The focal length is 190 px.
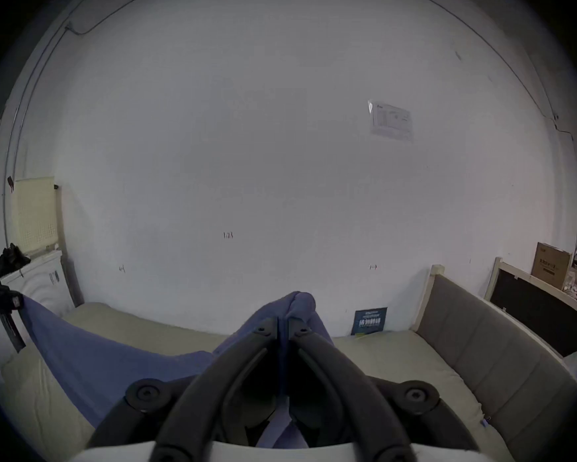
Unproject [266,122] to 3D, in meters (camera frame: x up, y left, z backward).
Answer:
(0.408, 0.080, -0.632)

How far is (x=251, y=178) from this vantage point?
0.67 m

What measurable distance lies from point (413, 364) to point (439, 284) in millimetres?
361

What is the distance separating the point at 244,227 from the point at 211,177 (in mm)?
231

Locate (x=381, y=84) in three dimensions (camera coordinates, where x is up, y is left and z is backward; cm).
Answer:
(65.4, -41.4, -60.2)

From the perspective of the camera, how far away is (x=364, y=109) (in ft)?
2.06

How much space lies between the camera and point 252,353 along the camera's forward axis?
0.07 metres

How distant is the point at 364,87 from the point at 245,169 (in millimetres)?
616

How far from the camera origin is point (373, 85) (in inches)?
23.79

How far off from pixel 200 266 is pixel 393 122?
102.0cm

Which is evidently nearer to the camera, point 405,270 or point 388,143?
point 388,143

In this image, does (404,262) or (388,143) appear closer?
(388,143)

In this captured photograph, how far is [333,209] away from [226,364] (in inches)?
26.88

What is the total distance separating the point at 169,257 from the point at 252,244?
1.260 ft

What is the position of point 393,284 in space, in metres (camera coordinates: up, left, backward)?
(-0.246, -0.488, -0.764)

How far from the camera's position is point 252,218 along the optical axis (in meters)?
0.69

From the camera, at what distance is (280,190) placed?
681 mm

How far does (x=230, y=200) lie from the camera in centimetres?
67.9

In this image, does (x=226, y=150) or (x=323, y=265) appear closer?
(x=226, y=150)

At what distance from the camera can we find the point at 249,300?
747 mm

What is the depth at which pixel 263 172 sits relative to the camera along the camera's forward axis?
2.187ft
